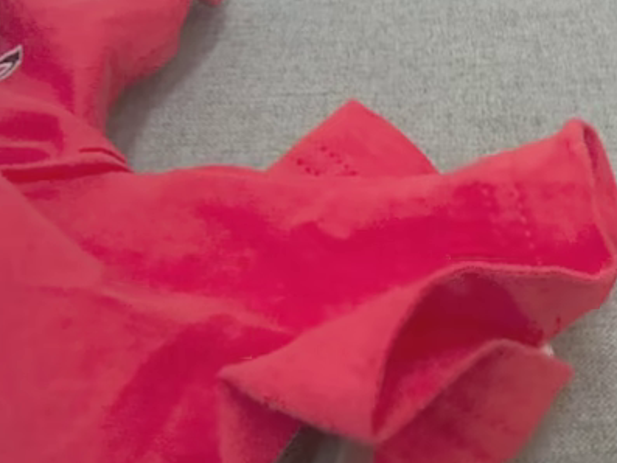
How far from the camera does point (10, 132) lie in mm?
190

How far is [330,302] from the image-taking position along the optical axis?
5.76 inches

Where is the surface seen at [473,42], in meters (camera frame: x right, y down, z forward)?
(0.046, -0.053, 0.223)

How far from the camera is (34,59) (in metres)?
0.212

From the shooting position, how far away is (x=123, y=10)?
0.721 feet

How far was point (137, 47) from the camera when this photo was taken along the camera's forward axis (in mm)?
223

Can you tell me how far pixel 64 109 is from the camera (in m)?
0.196

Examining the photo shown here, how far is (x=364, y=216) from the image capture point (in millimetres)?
144

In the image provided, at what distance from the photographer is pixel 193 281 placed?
15.3 centimetres

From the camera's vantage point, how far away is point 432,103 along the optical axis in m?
0.203
